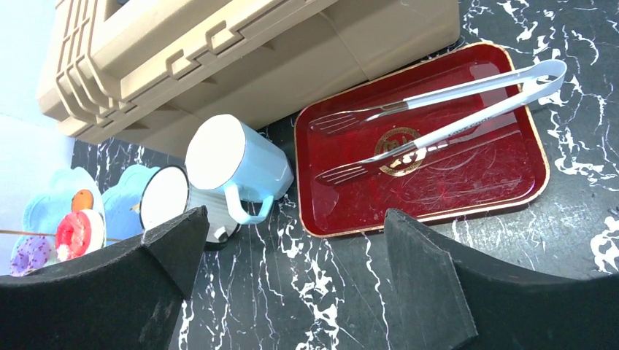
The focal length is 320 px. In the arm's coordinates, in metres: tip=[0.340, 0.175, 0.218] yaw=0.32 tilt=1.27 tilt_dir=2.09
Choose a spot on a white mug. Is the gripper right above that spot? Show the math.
White mug: at (237, 165)
Going straight down, the gripper lands at: (407, 253)
Error right in the picture ≈ -0.123 m
Error up in the picture ≈ 0.081 m
Picture right, in the arm's axes = (cos(yaw), sin(yaw)) = (cos(0.32), sin(0.32)) = (0.949, 0.315)
Picture up, in the arm's axes = (-sin(yaw), cos(yaw)) = (-0.315, 0.949)
Move = error right * picture right + error up * picture up = -0.123 * (0.949, 0.315) + 0.081 * (-0.315, 0.949) = (-0.142, 0.038) m
Target = tip + move = (0.340, 0.175) + (-0.142, 0.038) = (0.198, 0.213) m
Distance to move = sqrt((-0.142)^2 + 0.038^2) = 0.147 m
Lined up (within 0.02 m)? 0.147 >= 0.02, so no
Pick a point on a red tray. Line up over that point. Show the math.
Red tray: at (484, 175)
Going straight down, the gripper lands at: (407, 253)
Error right in the picture ≈ 0.080 m
Error up in the picture ≈ 0.067 m
Picture right, in the arm's axes = (cos(yaw), sin(yaw)) = (cos(0.32), sin(0.32)) = (0.949, 0.315)
Picture up, in the arm's axes = (-sin(yaw), cos(yaw)) = (-0.315, 0.949)
Move = error right * picture right + error up * picture up = 0.080 * (0.949, 0.315) + 0.067 * (-0.315, 0.949) = (0.055, 0.089) m
Target = tip + move = (0.340, 0.175) + (0.055, 0.089) = (0.395, 0.264) m
Distance to move = sqrt(0.055^2 + 0.089^2) = 0.105 m
Lined up before moving (within 0.02 m)? 0.105 >= 0.02, so no
